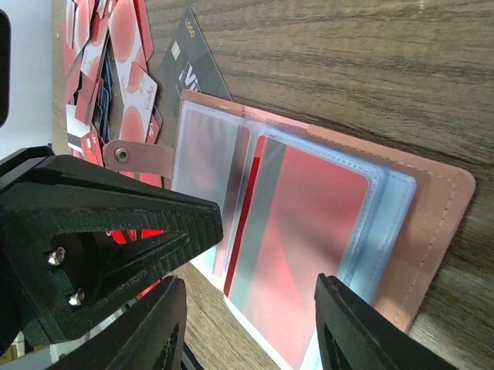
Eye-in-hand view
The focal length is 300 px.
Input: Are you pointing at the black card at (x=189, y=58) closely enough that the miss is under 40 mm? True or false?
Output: False.
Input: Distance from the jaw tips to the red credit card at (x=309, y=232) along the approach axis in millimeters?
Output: Around 23 mm to go.
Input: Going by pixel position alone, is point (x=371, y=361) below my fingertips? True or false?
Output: True.
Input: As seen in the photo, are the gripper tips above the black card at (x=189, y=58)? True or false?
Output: False.
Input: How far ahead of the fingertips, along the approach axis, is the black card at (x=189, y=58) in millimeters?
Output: Approx. 133 mm.
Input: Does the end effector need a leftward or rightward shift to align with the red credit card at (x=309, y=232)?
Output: My answer: right.
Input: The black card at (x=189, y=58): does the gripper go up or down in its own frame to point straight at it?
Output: The gripper should go up.
